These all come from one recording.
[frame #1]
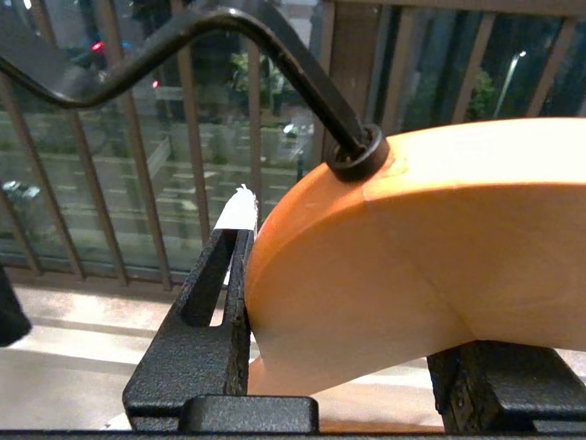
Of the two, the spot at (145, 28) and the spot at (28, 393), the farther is the spot at (28, 393).
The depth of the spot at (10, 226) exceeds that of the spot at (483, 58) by 36.7 centimetres.
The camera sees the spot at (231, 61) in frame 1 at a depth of 73.7 centimetres.
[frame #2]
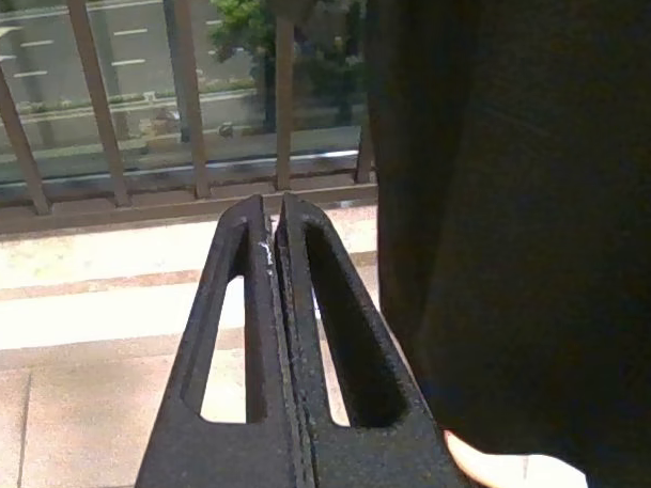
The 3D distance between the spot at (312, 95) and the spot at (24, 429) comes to 77.2 centimetres.
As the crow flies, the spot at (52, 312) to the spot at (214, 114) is 44.8 centimetres.
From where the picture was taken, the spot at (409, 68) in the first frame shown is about 69.5 centimetres away.
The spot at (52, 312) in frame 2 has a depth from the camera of 115.0 centimetres.
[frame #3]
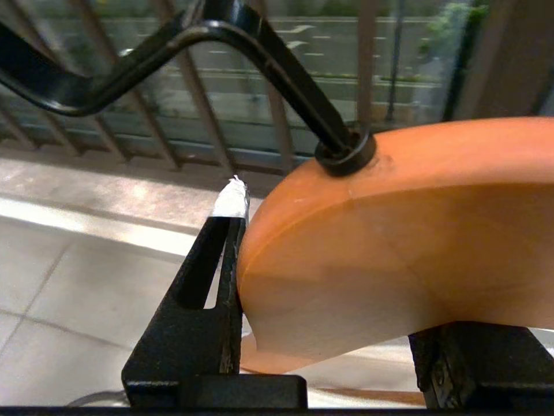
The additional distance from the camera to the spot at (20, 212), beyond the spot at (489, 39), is 76.2 centimetres.
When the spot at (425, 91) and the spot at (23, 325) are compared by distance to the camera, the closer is the spot at (425, 91).
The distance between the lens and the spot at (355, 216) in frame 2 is 117.3 centimetres.
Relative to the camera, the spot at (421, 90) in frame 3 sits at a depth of 50.3 centimetres.
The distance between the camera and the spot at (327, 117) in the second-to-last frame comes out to 108.5 centimetres.
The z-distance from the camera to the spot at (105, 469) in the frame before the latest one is 116.1 centimetres.
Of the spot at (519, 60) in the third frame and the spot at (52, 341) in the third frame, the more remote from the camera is the spot at (52, 341) in the third frame.
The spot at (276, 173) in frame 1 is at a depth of 89.3 centimetres.
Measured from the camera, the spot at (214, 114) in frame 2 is 103.0 centimetres away.
